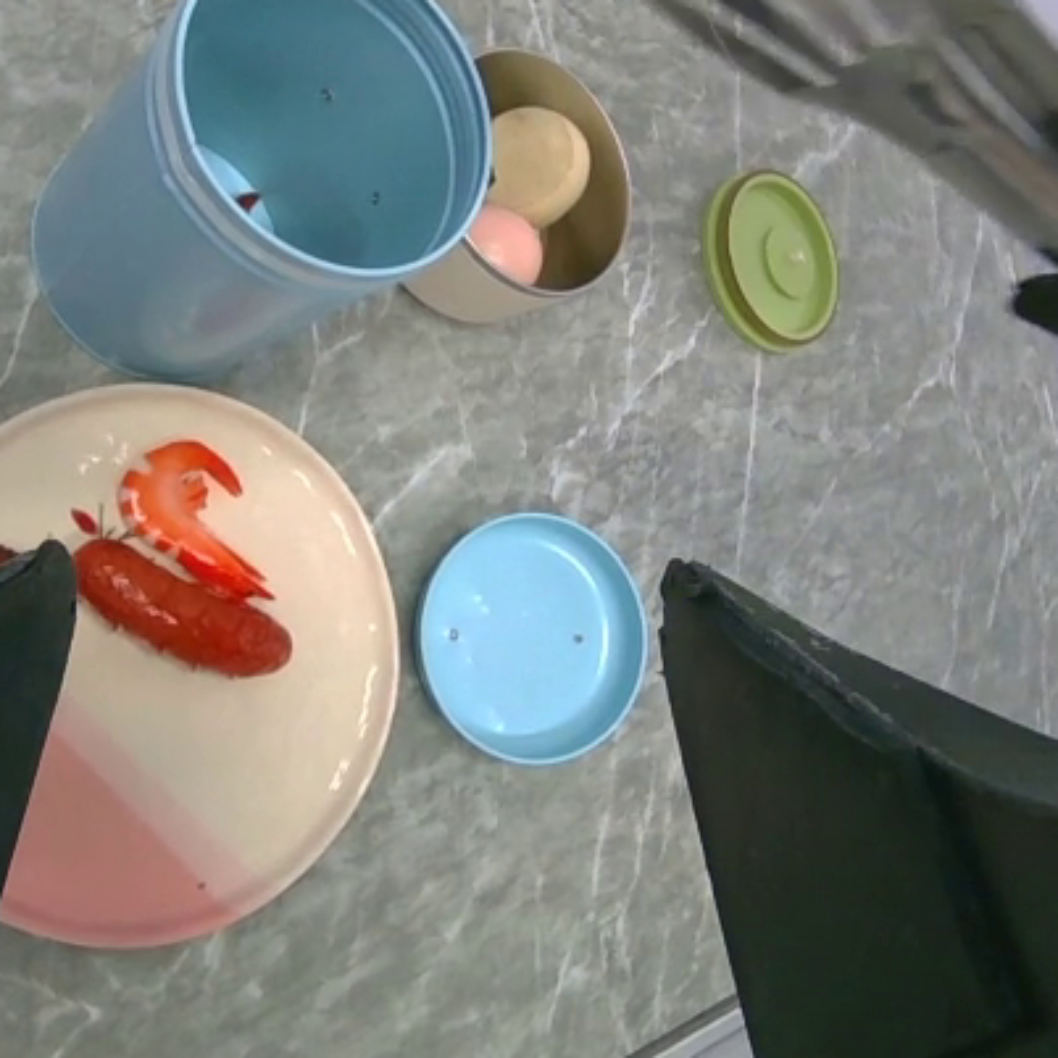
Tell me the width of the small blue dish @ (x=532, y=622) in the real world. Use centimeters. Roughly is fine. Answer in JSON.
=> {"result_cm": 11}
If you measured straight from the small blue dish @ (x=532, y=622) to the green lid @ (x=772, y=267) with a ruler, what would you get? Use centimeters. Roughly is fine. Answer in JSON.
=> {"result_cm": 29}
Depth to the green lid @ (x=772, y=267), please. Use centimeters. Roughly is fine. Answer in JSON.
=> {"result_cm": 63}
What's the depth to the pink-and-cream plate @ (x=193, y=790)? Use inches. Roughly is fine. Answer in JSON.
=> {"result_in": 16}
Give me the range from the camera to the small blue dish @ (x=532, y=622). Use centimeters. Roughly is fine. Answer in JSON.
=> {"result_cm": 49}
